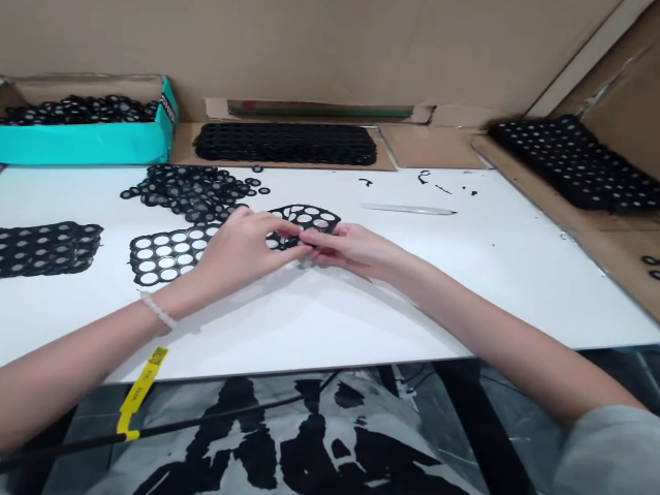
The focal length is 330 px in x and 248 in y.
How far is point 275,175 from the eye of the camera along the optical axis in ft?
1.787

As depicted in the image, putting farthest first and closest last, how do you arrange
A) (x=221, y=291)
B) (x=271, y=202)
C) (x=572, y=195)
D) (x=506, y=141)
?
(x=506, y=141) → (x=572, y=195) → (x=271, y=202) → (x=221, y=291)

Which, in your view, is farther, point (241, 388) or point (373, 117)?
point (373, 117)

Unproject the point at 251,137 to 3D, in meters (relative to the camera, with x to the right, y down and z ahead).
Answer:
(-0.135, -0.252, 0.542)

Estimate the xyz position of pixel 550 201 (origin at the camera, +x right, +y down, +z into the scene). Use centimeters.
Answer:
(35.8, -10.4, 60.4)

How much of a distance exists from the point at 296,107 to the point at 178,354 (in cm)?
63.4

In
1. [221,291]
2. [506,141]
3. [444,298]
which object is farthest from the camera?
[506,141]

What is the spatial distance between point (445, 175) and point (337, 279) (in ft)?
1.194

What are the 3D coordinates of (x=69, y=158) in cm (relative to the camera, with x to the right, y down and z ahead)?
(-40.2, -18.4, 45.2)

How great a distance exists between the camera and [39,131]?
1.316ft

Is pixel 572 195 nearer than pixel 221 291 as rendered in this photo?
No

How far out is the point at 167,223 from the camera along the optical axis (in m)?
0.431

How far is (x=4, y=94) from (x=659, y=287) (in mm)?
1055

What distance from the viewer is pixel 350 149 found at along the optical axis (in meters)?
0.572

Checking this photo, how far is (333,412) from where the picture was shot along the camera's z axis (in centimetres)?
38.4

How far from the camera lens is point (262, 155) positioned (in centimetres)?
54.3

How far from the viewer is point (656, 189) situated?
0.607 metres

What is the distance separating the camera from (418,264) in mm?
360

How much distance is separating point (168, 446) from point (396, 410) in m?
0.252

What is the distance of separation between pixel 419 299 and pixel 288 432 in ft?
0.692

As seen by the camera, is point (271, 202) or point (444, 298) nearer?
point (444, 298)

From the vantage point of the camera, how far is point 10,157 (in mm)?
436

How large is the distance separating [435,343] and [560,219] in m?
0.372
